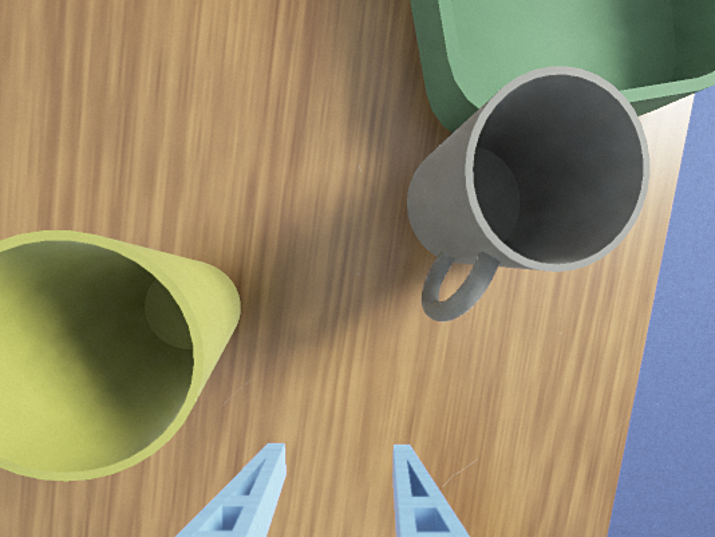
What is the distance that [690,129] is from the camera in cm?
125.1

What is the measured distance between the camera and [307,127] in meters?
0.232

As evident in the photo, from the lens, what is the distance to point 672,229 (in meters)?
1.262

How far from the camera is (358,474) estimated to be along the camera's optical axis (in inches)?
9.61

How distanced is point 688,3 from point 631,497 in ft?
5.570

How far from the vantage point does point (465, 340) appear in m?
0.246

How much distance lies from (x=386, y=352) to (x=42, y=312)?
173 mm

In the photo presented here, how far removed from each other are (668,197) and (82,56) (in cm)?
38.1

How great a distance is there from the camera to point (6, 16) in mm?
217

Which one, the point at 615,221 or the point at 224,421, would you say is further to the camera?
the point at 224,421

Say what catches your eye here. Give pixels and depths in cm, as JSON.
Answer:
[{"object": "cup", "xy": [81, 351], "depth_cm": 17.3}, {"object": "mug", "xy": [530, 184], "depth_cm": 22.6}]

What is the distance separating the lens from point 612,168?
161 millimetres

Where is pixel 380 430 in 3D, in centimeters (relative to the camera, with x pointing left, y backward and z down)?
(-1.7, -24.4, 11.0)

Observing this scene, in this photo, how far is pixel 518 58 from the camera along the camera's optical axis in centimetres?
23.8

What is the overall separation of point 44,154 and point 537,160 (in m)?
0.277

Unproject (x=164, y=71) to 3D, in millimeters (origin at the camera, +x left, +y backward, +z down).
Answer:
(109, -224, -111)
